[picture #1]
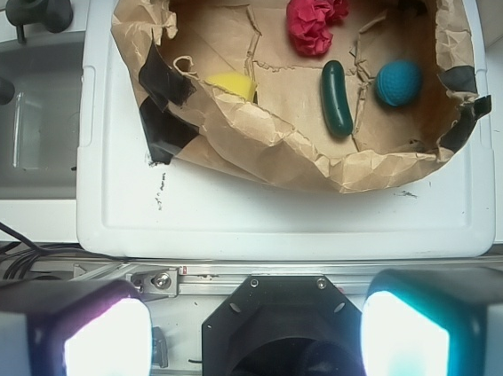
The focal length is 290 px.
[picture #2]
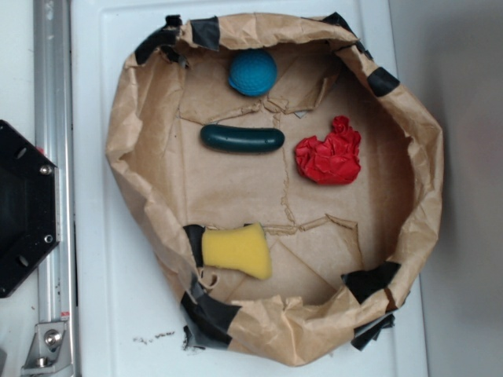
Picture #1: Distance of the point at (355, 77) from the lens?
approximately 28.3 cm
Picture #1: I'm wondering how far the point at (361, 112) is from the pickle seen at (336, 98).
approximately 3.4 cm
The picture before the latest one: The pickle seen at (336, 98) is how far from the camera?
approximately 26.3 cm
